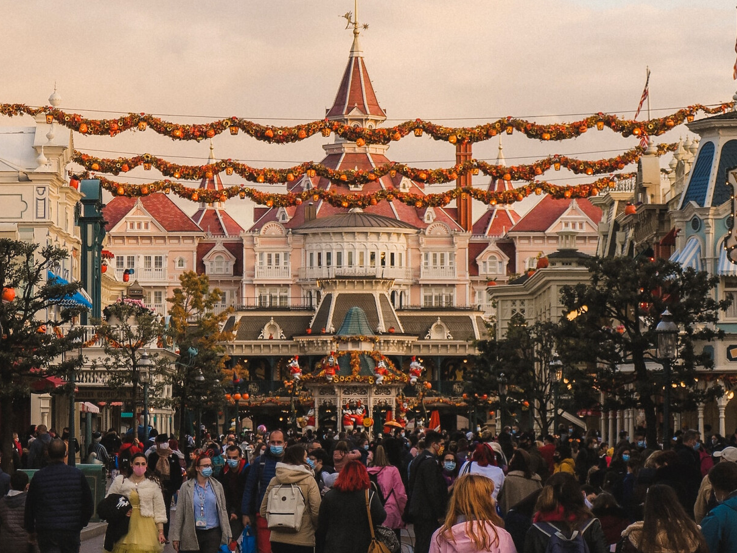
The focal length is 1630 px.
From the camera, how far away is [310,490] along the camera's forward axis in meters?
15.7

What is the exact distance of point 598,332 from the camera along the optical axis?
3782 cm

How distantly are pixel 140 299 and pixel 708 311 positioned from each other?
32.6 m

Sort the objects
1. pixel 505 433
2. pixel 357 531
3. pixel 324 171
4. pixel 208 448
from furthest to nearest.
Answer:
pixel 324 171
pixel 208 448
pixel 505 433
pixel 357 531

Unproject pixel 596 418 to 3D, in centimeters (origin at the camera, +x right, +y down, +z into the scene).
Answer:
(1046, 653, 7520)

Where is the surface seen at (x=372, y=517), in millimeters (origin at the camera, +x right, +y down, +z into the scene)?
(33, 2177, 14735)

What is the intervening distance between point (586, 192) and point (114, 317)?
1713cm

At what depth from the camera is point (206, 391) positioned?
65286 millimetres

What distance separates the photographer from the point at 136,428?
4731 cm

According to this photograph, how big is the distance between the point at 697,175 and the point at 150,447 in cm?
2964

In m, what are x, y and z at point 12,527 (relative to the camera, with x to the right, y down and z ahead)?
(-3.46, 2.43, 15.81)

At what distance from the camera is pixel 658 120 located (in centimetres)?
3617

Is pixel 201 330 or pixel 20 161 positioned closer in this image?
pixel 20 161

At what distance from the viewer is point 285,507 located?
613 inches

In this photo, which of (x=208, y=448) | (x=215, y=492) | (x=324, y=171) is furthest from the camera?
(x=324, y=171)

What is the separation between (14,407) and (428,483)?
115ft

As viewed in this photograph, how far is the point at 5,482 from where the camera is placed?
53.6 ft

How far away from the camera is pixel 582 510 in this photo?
1064 centimetres

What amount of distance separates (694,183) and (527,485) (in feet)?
133

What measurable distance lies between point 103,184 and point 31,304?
7776 millimetres

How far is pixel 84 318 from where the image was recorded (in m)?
59.5

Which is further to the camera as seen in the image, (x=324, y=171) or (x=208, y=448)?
(x=324, y=171)

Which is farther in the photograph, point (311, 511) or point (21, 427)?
point (21, 427)
